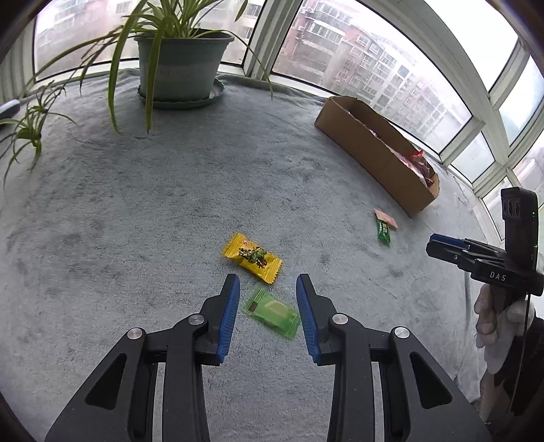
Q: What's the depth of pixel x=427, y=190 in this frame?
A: Close to 0.258 meters.
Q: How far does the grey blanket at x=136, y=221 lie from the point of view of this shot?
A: About 0.158 meters.
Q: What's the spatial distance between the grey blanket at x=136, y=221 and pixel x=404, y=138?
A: It's about 0.516 meters.
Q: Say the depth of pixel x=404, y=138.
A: Maybe 0.374 meters.
